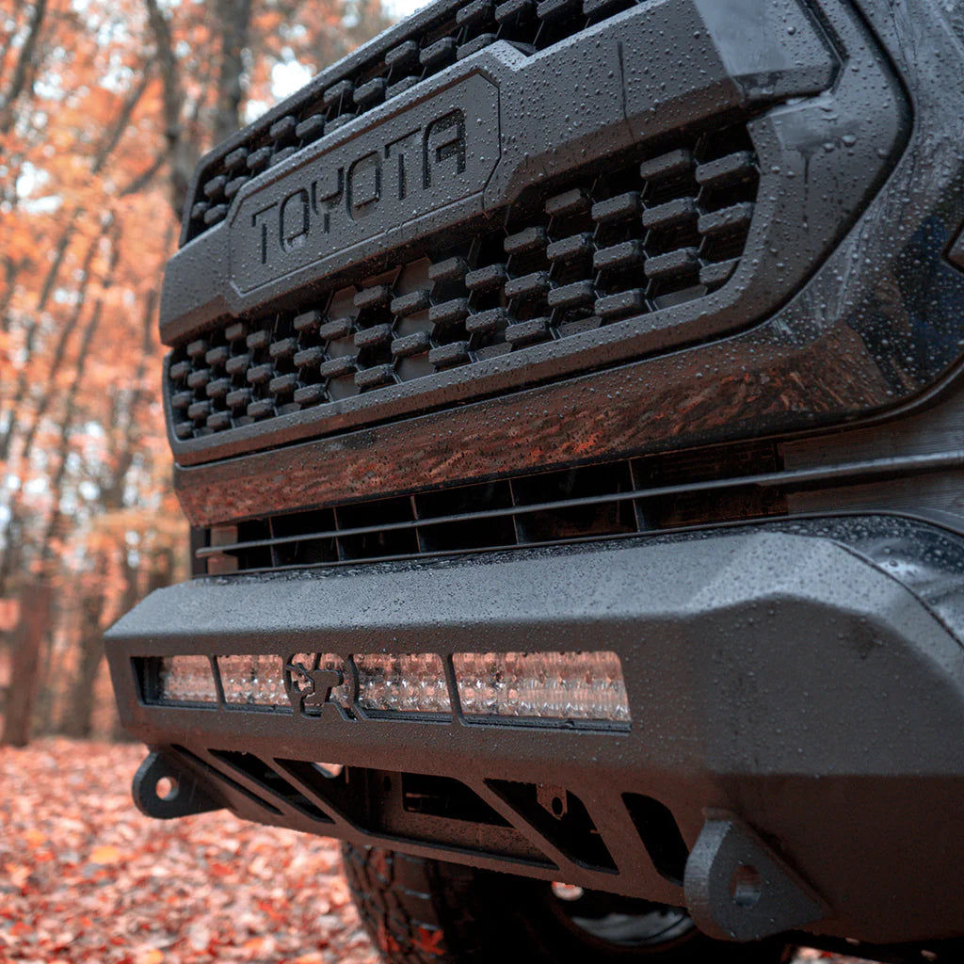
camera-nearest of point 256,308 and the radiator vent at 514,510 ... radiator vent at 514,510
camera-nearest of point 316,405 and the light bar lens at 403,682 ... light bar lens at 403,682
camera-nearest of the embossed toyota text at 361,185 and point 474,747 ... point 474,747
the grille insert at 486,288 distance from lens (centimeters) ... 160.6
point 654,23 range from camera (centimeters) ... 145.9
